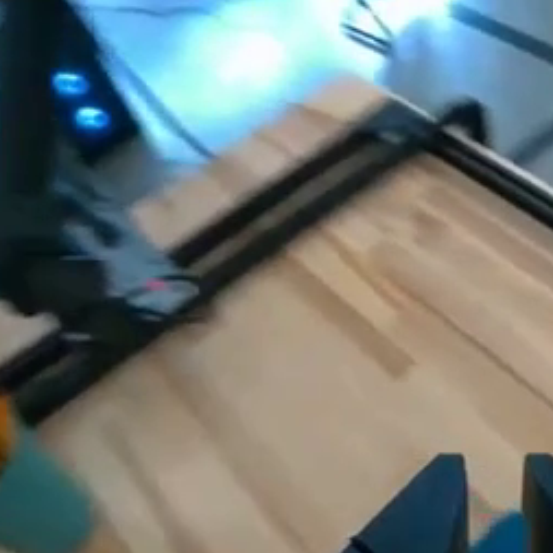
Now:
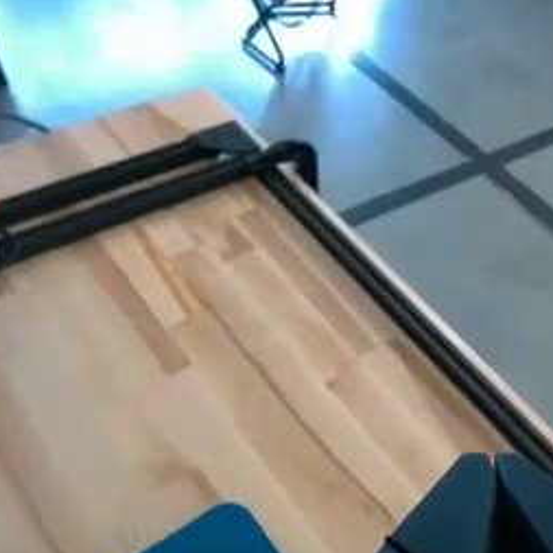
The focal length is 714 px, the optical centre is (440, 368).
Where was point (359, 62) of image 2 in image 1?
[459, 14]
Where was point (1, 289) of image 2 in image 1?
[213, 323]
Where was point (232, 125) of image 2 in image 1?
[387, 101]
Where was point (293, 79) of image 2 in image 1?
[403, 50]
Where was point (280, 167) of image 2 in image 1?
[449, 132]
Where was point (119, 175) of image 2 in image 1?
[288, 181]
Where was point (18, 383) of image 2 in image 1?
[253, 415]
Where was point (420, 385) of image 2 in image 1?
out of view
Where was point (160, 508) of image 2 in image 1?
hidden
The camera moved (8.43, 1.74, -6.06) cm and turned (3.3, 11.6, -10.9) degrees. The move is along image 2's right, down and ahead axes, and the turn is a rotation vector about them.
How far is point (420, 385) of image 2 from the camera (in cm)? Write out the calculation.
Match in image 1: out of view, so can't triangulate
Depth by eye ≈ 66.4 cm
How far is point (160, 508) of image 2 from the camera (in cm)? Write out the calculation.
Match in image 1: hidden, so can't triangulate
Depth by eye ≈ 55.8 cm
